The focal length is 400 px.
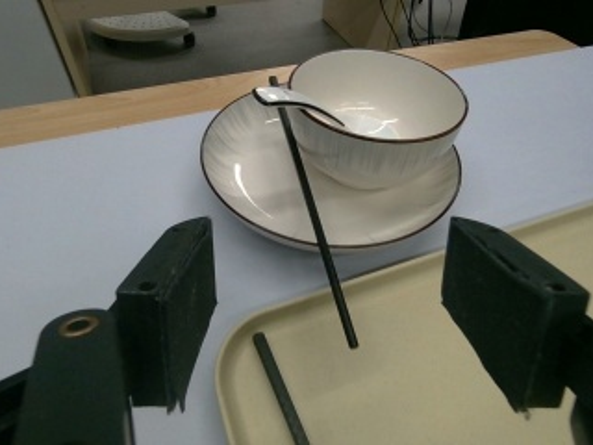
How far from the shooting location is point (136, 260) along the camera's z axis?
0.248 meters

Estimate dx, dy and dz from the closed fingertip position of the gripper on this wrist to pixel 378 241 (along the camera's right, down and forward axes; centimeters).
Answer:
(4.4, 0.5, 13.9)

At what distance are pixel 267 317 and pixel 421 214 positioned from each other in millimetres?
125

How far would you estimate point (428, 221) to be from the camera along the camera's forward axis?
0.798ft

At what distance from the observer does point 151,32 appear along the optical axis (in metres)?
1.579

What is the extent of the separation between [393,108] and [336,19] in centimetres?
179.0

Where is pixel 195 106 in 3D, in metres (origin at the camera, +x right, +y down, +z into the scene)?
(-0.102, -0.116, 0.402)

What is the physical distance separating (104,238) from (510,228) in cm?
26.5

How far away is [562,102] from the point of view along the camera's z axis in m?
0.407

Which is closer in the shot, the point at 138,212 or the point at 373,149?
the point at 373,149

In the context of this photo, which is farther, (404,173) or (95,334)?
(404,173)

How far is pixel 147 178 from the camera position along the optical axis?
0.298 meters

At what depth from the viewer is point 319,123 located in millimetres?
231

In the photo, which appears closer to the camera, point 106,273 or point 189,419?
point 189,419

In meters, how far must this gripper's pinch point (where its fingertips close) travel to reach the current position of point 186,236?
0.040

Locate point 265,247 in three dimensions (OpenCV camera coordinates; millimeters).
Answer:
(-20, 16, 260)

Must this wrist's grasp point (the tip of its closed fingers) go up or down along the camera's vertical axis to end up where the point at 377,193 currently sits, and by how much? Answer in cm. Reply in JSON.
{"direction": "up", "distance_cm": 2.8}

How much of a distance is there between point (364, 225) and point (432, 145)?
67 millimetres

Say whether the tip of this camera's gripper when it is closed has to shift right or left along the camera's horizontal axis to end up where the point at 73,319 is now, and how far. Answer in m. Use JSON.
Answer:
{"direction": "left", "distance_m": 0.044}

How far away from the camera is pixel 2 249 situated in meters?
0.248

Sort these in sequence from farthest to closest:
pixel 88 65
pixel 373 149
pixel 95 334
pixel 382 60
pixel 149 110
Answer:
pixel 88 65, pixel 149 110, pixel 382 60, pixel 373 149, pixel 95 334

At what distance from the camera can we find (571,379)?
0.229 feet

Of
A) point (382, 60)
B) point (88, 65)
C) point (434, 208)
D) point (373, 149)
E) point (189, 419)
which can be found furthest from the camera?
point (88, 65)

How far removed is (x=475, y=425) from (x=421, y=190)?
0.496 feet

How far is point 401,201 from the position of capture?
28.3 cm

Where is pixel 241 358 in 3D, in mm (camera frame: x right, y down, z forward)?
(-28, 70, 206)
